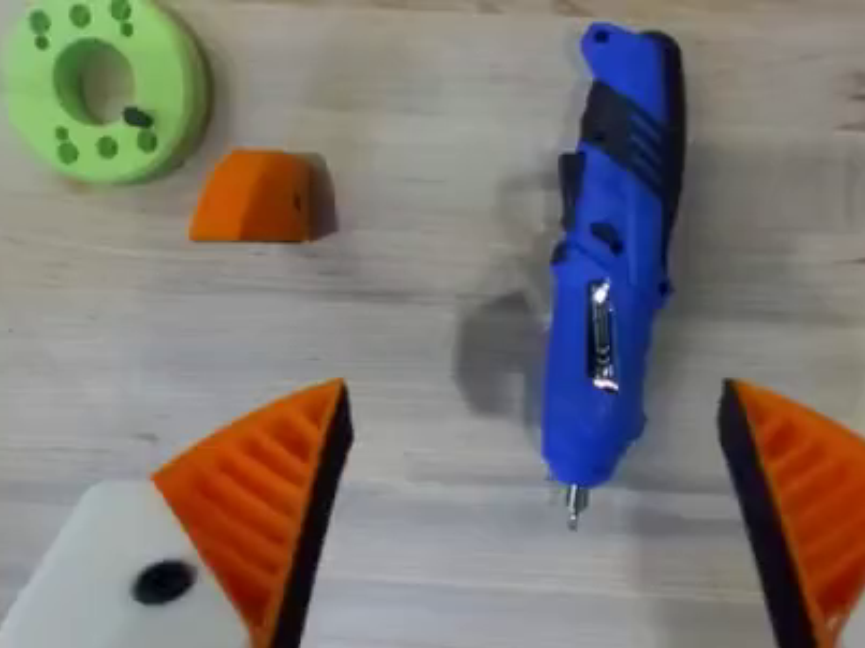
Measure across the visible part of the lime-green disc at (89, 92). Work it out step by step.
True size ≈ 9.0 cm
Edges: (5, 92), (207, 92)
Size in pixels = 207 - 5 = 202 px
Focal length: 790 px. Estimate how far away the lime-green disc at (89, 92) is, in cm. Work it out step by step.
Distance from the camera = focal length * true size / size in pixels = 790 * 9.0 / 202 = 35.2 cm
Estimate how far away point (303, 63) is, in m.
0.37
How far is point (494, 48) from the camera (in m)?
0.36
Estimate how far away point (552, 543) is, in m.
0.41
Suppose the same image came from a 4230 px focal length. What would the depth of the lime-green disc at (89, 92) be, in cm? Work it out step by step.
Distance from the camera = focal length * true size / size in pixels = 4230 * 9.0 / 202 = 188.5 cm
